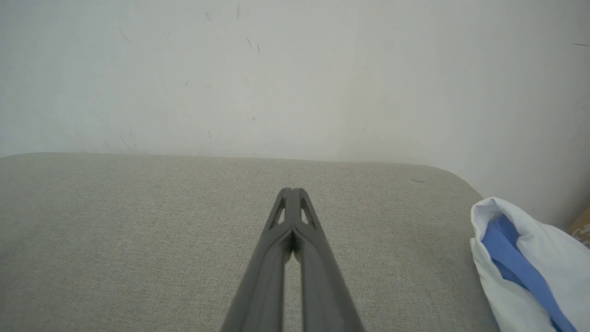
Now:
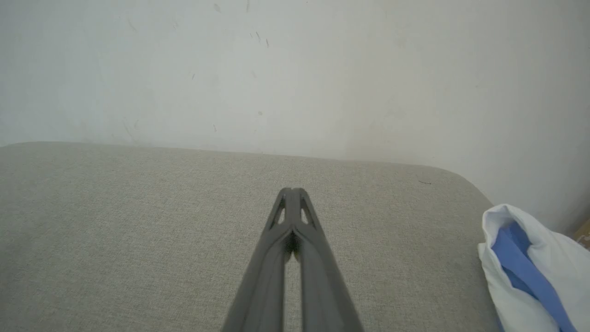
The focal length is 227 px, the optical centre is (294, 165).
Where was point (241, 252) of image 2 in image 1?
[235, 255]
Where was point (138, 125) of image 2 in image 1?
[133, 133]
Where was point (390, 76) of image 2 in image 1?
[380, 78]
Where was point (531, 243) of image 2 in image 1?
[519, 235]
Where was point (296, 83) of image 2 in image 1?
[288, 87]
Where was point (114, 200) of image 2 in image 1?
[109, 207]
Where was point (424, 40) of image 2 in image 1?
[412, 42]
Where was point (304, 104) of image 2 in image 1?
[297, 108]
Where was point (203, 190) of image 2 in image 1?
[197, 195]
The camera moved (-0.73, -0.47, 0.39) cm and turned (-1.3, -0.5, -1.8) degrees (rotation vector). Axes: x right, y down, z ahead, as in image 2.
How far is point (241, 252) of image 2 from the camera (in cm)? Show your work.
Same point in image 1: (235, 255)
Lens distortion: small
Corrected for the turn = (235, 255) rotated by (1.3, 0.5, 1.8) degrees = (235, 247)
Disparity in x = 235 − 241 = -6 px, too small to triangulate
Estimated depth ≈ 25.0 cm
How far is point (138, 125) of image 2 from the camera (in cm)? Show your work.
Same point in image 1: (133, 133)
Lens distortion: small
Corrected for the turn = (133, 133) rotated by (1.3, 0.5, 1.8) degrees = (137, 123)
Disparity in y = 123 − 125 = -2 px, too small to triangulate
Estimated depth ≈ 62.5 cm
